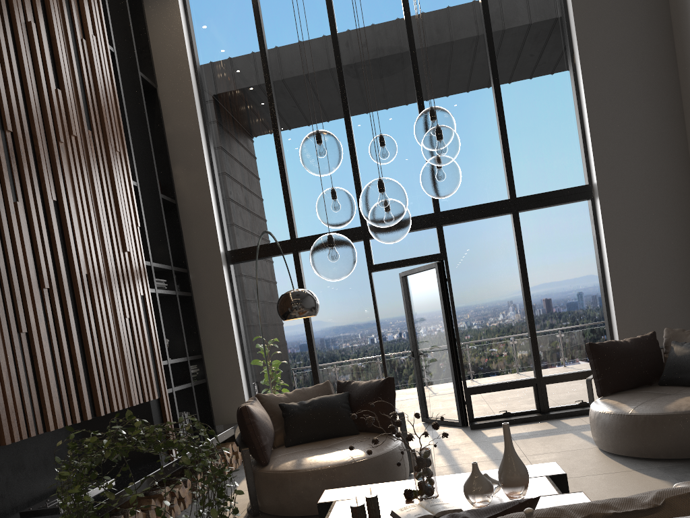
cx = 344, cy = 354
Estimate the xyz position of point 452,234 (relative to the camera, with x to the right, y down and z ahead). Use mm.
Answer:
(1251, -1404, 6864)

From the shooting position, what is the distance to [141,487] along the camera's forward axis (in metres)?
4.57

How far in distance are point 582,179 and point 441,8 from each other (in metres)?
2.52

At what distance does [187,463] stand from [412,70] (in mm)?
6761

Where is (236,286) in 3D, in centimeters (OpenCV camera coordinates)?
(-133, -84, 725)

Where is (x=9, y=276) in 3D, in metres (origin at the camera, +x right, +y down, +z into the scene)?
(-2.11, -0.49, 3.71)

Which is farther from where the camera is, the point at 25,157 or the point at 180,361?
the point at 180,361

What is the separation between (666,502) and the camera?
1482 mm

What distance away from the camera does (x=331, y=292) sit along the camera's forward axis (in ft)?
23.3

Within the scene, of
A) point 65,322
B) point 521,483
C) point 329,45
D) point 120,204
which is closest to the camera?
point 521,483

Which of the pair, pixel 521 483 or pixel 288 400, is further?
pixel 288 400

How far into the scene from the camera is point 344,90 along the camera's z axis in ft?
22.4

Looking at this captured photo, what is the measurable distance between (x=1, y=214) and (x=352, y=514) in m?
2.85

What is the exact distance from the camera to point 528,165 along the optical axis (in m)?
6.70

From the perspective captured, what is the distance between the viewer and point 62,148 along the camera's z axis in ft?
14.7

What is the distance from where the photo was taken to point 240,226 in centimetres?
719

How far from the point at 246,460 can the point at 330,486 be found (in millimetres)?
745

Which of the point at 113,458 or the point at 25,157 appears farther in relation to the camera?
the point at 25,157

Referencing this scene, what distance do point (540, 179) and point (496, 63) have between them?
1.37 m

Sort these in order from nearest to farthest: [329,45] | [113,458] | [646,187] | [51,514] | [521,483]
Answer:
1. [113,458]
2. [521,483]
3. [51,514]
4. [646,187]
5. [329,45]

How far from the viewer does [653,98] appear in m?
6.24

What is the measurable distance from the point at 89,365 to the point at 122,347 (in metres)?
0.52

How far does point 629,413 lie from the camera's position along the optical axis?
181 inches
